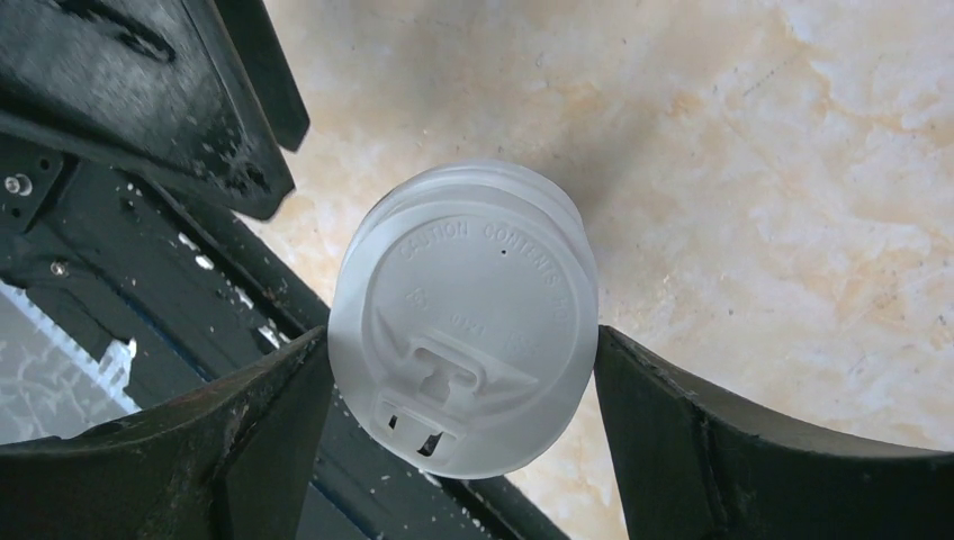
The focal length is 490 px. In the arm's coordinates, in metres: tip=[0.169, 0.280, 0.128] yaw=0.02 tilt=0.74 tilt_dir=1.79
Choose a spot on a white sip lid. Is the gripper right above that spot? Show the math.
White sip lid: at (461, 325)
Where the gripper would land: (464, 340)
Offset right in the picture ≈ 0.002 m
Offset up in the picture ≈ 0.009 m
Picture right, in the arm's axes = (cos(yaw), sin(yaw)) = (cos(0.02), sin(0.02)) = (1.000, 0.020)
Picture up, in the arm's axes = (-sin(yaw), cos(yaw)) = (-0.020, 1.000)
Move = offset right × picture right + offset up × picture up = 0.002 × (1.000, 0.020) + 0.009 × (-0.020, 1.000) = (0.002, 0.009) m
New position = tip + move = (0.169, 0.280) + (0.002, 0.009) = (0.171, 0.289) m
Length of the move = √(0.002² + 0.009²) = 0.009 m
Lined up (within 0.02 m)? 0.009 < 0.02, so yes
